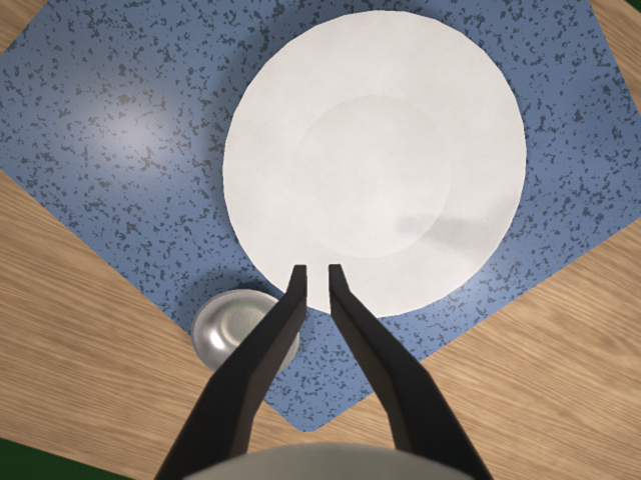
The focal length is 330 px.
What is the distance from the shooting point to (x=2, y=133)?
262 mm

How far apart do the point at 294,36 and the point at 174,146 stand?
12.8cm

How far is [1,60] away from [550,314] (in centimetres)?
52.8

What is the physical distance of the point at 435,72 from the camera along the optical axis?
0.811 feet

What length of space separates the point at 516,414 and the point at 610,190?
0.862 ft

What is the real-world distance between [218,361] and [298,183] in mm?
189

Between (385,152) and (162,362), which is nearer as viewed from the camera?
(385,152)

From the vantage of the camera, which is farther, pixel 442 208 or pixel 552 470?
pixel 552 470

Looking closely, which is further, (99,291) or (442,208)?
(99,291)

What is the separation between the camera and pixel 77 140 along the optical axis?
0.27 meters

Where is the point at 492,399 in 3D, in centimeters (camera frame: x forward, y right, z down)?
(37.2, 19.4, 18.0)

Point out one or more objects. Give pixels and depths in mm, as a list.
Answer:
- bowl (230, 325): 321 mm
- plate (376, 160): 276 mm

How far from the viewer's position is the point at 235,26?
245mm

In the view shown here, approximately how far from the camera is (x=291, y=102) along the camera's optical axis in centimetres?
25.2

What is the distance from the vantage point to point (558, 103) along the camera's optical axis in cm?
27.0

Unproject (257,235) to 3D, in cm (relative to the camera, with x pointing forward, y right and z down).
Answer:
(27.7, -5.3, -0.4)

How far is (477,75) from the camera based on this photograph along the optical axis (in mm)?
243

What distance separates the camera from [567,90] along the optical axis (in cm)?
26.7
